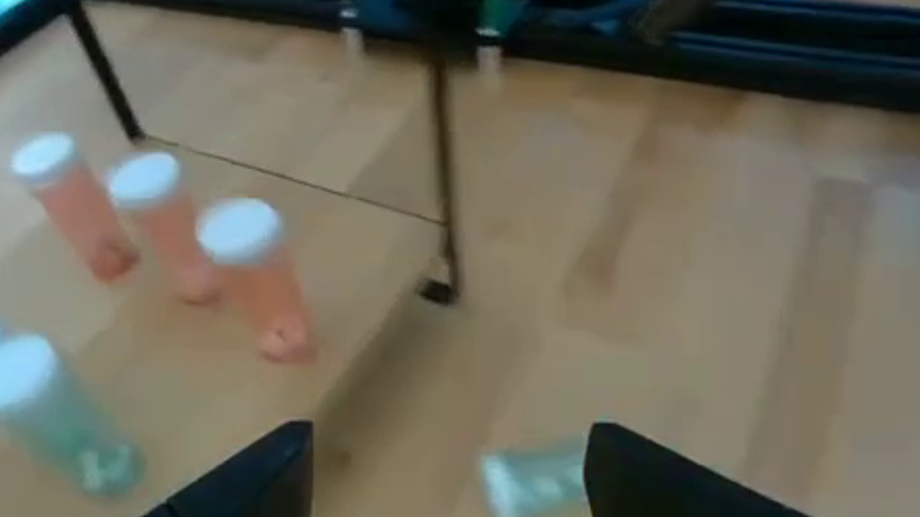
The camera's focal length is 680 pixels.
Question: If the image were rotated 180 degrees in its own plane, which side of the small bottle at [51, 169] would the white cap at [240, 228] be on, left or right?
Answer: left

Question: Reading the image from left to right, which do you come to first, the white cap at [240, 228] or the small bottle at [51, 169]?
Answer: the small bottle

